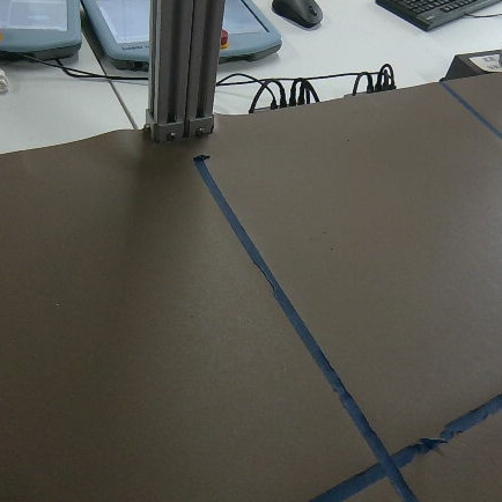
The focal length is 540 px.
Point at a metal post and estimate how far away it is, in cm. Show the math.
Position in the image: (183, 39)
Endpoints: (149, 42), (218, 45)
Size in pixels = √((218 − 149)² + (45 − 42)²) = 69 px
Actual size ≈ 6.5 cm
Depth = focal length × actual size ÷ size in pixels = 540 × 6.5 ÷ 69 = 50.9 cm
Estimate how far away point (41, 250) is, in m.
0.450
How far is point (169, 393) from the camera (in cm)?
38.6
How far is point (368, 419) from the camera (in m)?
0.400
